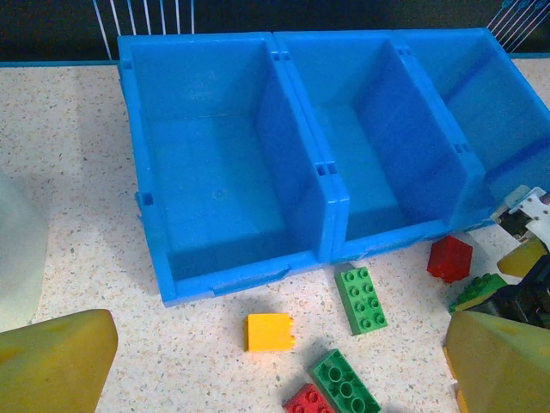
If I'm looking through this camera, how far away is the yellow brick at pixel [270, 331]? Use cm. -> 30.1
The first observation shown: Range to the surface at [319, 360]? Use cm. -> 32.5
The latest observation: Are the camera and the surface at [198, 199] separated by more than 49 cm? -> No.
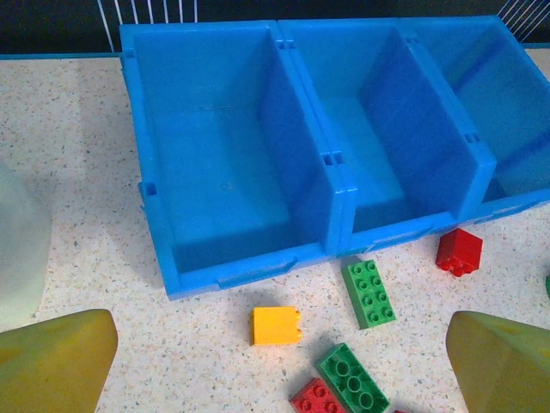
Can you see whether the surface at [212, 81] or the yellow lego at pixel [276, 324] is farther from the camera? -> surface at [212, 81]
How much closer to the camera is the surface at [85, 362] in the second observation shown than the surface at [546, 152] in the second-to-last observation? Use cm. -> 31.5
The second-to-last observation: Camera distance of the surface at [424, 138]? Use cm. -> 36.1
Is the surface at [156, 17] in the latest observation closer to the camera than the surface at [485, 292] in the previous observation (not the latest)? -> No.
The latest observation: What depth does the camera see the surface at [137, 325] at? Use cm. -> 30.1
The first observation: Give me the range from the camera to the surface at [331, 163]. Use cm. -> 29.2
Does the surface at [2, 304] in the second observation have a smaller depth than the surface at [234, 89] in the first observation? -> Yes.
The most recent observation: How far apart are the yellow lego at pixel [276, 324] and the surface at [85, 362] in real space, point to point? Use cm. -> 23.1
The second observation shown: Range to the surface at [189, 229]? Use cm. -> 34.7
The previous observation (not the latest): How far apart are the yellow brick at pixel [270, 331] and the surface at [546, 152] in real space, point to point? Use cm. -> 38.5
